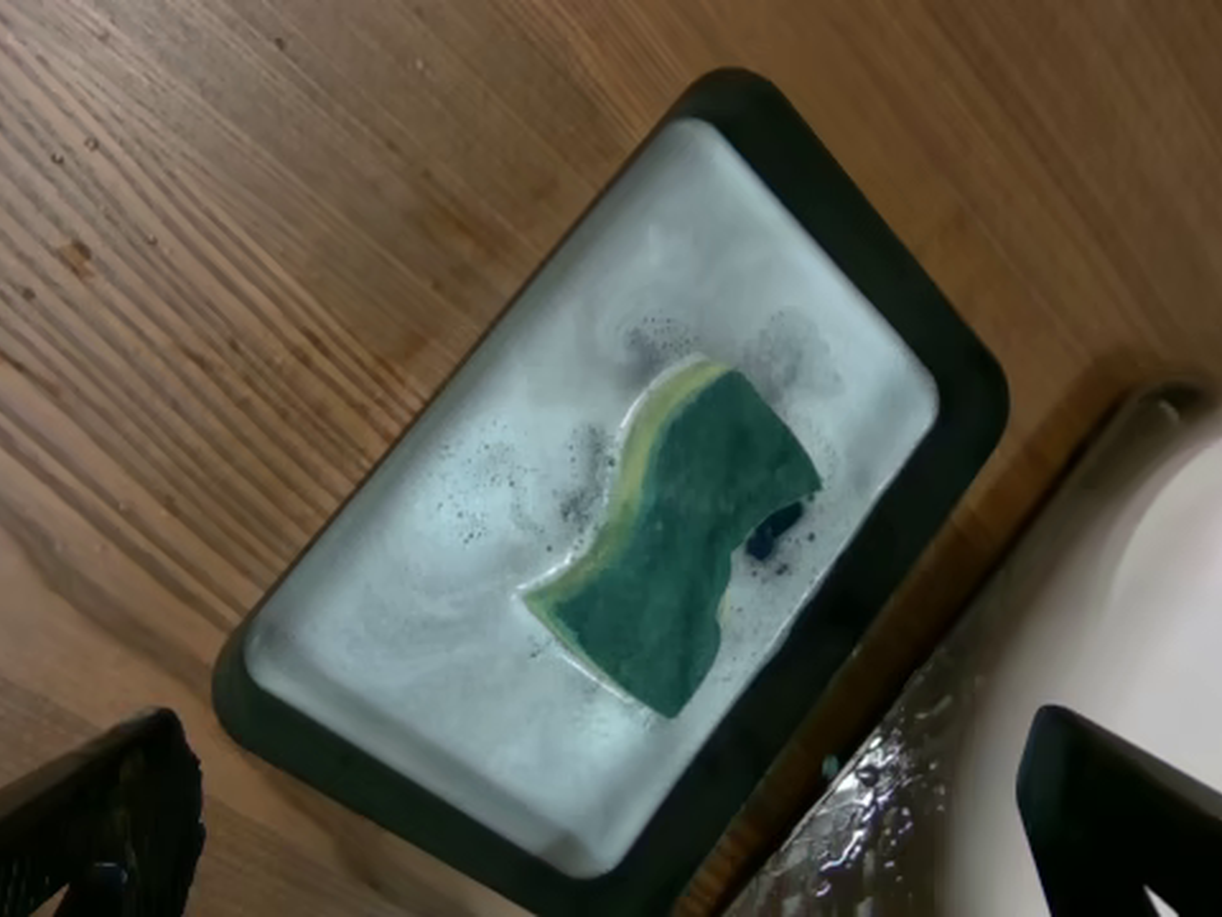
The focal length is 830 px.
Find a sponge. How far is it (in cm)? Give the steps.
Pixel: (686, 533)
Endpoints: (598, 667), (761, 400)
Size in pixels = sqrt((761 - 598)**2 + (667 - 400)**2) = 313 px
Physical size ~ 11.4 cm
Distance = focal length * physical size / size in pixels = 830 * 11.4 / 313 = 30.2 cm
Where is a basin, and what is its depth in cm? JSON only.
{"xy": [306, 742], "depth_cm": 28.6}
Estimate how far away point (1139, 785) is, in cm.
7.4
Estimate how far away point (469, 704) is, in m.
0.305
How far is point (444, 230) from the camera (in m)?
0.285
